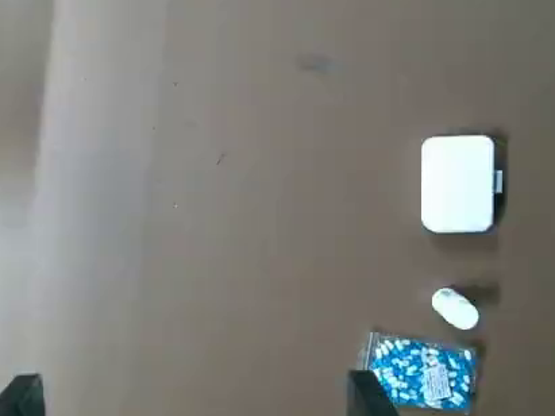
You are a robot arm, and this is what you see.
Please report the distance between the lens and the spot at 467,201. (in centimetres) It's roughly 60.8 centimetres from the lens.
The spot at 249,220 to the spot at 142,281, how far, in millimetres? Straight line: 147 millimetres.
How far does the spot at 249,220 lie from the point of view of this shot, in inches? Close to 24.3 inches.
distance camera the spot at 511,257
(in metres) Somewhere near 0.652 metres.
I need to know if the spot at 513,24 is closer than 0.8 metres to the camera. yes
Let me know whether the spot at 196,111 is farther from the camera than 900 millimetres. no
